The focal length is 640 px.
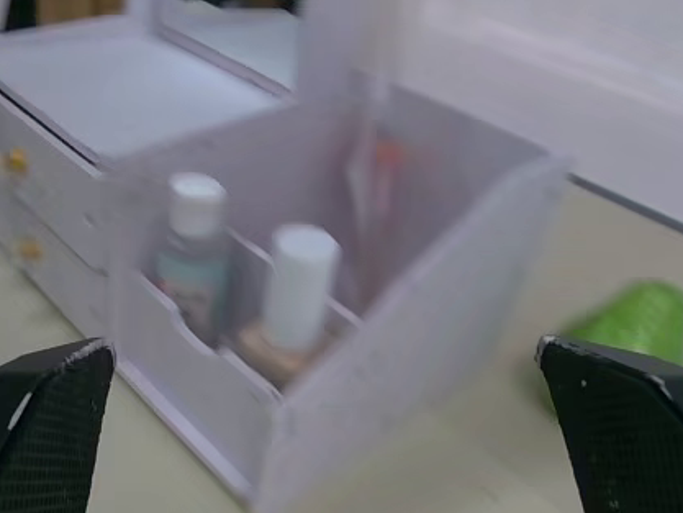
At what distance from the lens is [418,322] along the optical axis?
283 mm

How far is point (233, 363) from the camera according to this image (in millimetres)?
250

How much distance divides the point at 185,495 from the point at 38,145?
0.177 metres

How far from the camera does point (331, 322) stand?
246 mm

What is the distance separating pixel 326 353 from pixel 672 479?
0.576 ft

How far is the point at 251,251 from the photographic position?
269 millimetres

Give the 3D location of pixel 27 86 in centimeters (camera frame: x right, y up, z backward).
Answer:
(-15.9, 8.7, -31.5)

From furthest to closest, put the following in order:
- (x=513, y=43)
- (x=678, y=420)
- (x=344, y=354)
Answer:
(x=513, y=43) → (x=344, y=354) → (x=678, y=420)

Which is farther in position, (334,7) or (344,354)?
(334,7)

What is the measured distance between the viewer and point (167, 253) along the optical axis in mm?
280

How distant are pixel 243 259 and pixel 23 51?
20.4 cm

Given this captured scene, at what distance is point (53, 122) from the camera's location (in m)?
0.288

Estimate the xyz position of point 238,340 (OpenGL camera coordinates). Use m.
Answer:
(-0.043, -0.035, -0.263)

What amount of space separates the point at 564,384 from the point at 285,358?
16.0 centimetres

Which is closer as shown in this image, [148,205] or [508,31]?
[148,205]

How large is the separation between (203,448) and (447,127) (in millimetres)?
204

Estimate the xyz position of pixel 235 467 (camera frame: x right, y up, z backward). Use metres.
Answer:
(-0.045, -0.090, -0.265)

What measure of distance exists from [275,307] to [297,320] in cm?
1.0

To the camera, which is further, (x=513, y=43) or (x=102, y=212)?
(x=513, y=43)

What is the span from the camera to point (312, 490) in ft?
0.947

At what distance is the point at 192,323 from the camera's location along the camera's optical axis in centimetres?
28.5

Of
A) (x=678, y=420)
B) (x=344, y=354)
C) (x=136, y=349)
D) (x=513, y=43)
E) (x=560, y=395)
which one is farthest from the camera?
(x=513, y=43)

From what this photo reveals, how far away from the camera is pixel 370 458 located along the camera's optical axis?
31.4 cm
